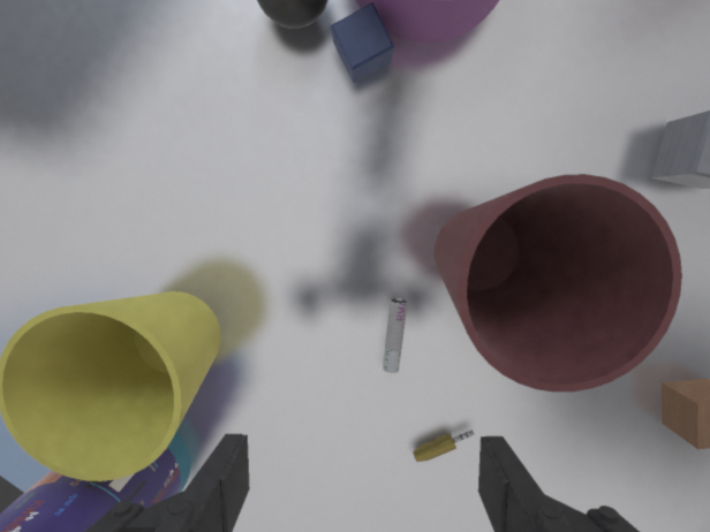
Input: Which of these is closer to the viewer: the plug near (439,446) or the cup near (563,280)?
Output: The cup is the nearer one.
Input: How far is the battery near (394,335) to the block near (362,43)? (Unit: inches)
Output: That's roughly 6.3 inches.
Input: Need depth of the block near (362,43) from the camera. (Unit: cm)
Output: 20.5 centimetres or so.
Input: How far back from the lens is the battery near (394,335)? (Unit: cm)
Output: 24.2 centimetres.
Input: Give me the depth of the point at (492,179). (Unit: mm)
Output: 237 millimetres.
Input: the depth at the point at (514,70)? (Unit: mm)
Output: It's about 228 millimetres away.
